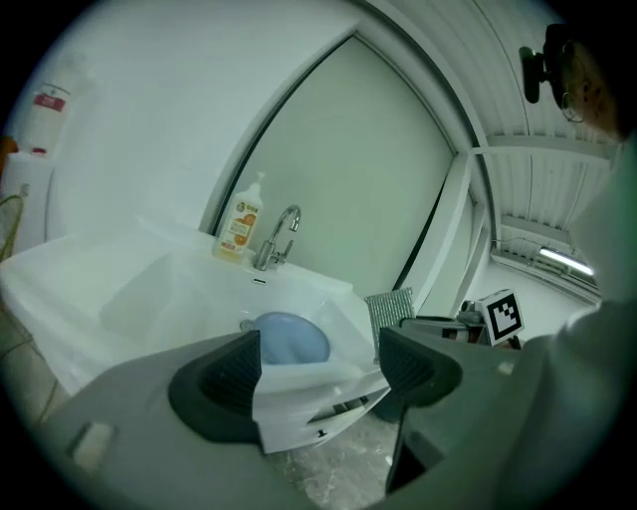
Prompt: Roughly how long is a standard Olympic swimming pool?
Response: 50 metres

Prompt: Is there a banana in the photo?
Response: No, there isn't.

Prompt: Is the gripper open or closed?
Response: The gripper is open, with a gap between its two jaws.

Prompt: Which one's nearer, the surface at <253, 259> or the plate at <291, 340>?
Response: plate at <291, 340>

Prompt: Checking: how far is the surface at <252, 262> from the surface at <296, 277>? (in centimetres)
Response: 18.0

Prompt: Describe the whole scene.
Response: A fisheye view shows a white washbasin against a pale wall, with a chrome tap, a pump bottle and a round bluish item in or over the basin. Two dark-padded gripper jaws are in the foreground. A lit tube light hangs from the white panelled ceiling, and a black-and-white square marker is visible on the right.

